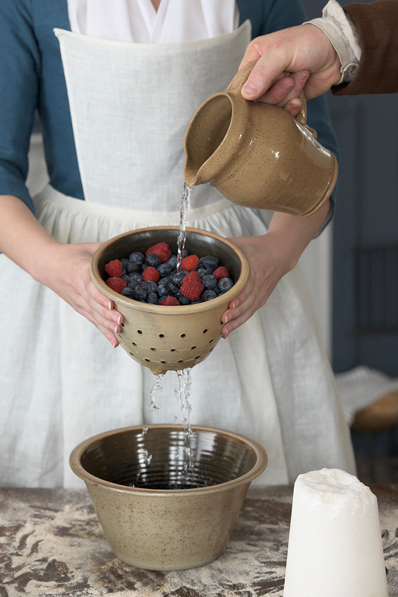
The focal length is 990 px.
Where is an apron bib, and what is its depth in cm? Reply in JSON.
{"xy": [142, 112], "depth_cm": 146.4}
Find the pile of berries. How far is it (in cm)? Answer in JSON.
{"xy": [167, 278], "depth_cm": 122.1}
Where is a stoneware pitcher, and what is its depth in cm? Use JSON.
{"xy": [257, 153], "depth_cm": 121.2}
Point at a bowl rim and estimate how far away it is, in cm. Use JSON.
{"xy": [166, 493], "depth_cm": 117.3}
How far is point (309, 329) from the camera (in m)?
1.602
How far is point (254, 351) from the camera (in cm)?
154.2
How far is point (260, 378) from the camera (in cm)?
154.4
